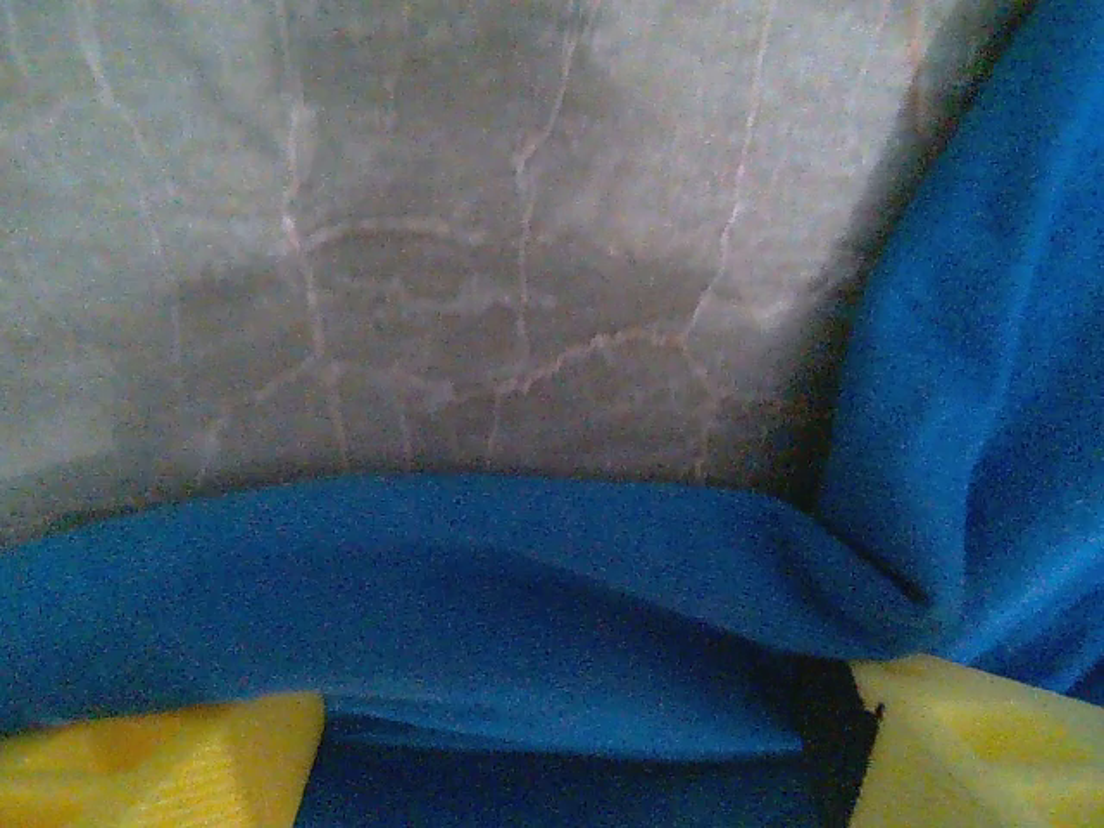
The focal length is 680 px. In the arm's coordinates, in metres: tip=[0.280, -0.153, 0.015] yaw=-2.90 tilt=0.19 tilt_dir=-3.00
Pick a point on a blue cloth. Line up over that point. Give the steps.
Blue cloth: pixel (495, 630)
Spot straight below the gripper: (552, 666)
Offset right in the image ~ -0.008 m
Offset up in the image ~ 0.017 m
Image right, in the arm's axes = (cos(yaw), sin(yaw)) = (cos(-2.90), sin(-2.90)) = (-0.971, -0.239)
Image up, in the arm's axes = (-sin(yaw), cos(yaw)) = (0.239, -0.971)
Move = offset right * image right + offset up * image up = -0.008 * (-0.971, -0.239) + 0.017 * (0.239, -0.971) = (0.012, -0.015) m
Target = tip + move = (0.280, -0.153) + (0.012, -0.015) = (0.292, -0.168) m
Length of the move = sqrt(0.012**2 + (-0.015)**2) = 0.019 m
Lined up to begin with (within 0.02 m)? 0.019 < 0.02, so yes
